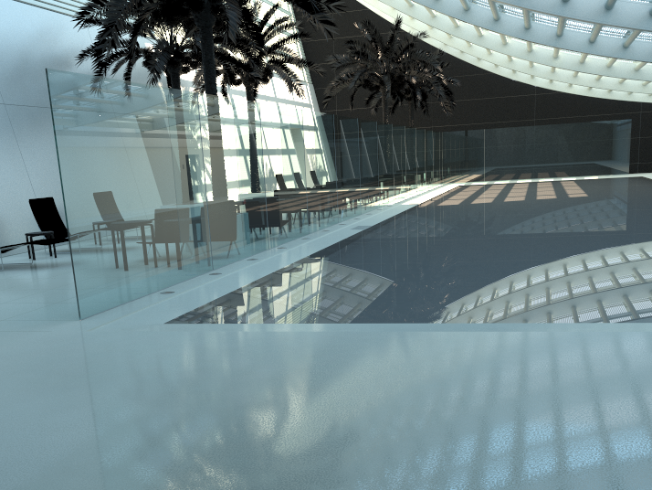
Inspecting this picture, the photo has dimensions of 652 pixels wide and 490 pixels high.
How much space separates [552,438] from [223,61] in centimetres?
1858

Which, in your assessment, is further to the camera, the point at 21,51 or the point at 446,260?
the point at 21,51

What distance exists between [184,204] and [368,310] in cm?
408

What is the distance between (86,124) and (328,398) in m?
5.32

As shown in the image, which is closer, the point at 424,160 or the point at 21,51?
the point at 21,51

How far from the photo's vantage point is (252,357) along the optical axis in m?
6.63

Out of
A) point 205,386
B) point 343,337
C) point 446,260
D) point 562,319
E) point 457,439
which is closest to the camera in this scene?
point 457,439

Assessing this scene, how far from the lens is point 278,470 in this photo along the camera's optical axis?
4.06m

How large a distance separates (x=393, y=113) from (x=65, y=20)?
24.6 meters

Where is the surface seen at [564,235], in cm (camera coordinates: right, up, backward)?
(447, 15, -1533)

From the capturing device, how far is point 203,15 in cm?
1562

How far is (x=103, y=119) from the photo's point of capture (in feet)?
31.6

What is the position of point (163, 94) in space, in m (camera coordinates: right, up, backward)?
(-2.21, 1.99, -11.22)

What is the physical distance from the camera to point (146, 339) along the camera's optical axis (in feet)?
25.0

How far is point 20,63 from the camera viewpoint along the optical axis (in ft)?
64.4

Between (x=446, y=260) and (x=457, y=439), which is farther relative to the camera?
(x=446, y=260)

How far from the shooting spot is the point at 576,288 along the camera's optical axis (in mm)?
9458

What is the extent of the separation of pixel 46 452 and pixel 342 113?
42526 mm

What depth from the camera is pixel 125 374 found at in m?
6.29

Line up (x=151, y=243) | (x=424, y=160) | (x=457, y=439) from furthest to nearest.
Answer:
(x=424, y=160) → (x=151, y=243) → (x=457, y=439)

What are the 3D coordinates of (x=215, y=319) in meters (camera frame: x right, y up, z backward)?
(-1.22, -0.81, -8.71)

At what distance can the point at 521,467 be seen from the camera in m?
3.95

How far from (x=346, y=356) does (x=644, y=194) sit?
872 inches
